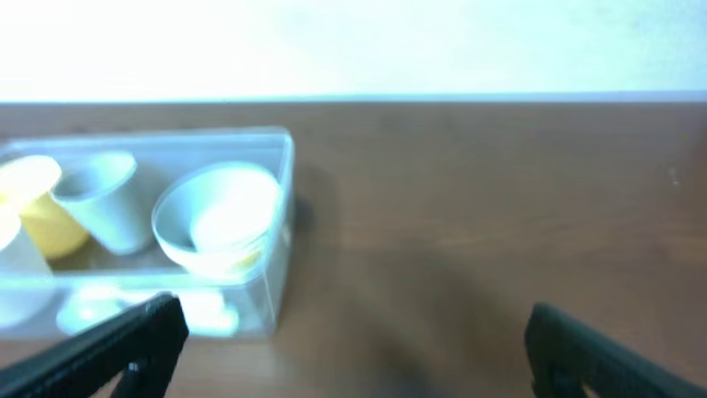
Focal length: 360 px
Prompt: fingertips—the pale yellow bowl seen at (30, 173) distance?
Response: Distance from the fingertips to the pale yellow bowl seen at (30, 173): 42.3 centimeters.

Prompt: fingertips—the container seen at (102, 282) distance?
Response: Distance from the fingertips to the container: 23.2 centimeters.

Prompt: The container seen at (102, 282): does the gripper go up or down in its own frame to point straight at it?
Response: Shift down.

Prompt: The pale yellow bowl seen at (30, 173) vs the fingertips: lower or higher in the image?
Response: The pale yellow bowl seen at (30, 173) is higher in the image.

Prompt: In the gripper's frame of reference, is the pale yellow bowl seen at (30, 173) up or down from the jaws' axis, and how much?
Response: It's 5.6 centimeters down.

